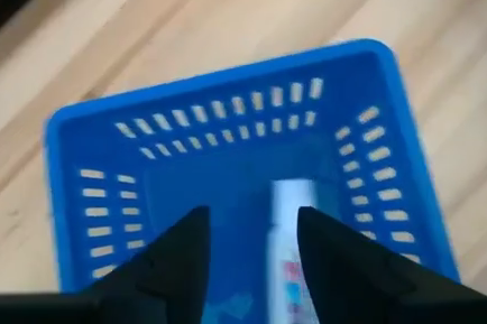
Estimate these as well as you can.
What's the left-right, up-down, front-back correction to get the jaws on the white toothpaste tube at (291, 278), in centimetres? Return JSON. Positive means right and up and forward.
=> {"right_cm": 1.6, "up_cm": -3.3, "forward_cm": 1.8}
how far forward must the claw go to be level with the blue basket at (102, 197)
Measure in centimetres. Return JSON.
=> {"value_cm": 2.5}
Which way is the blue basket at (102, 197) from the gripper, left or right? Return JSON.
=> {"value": "left"}
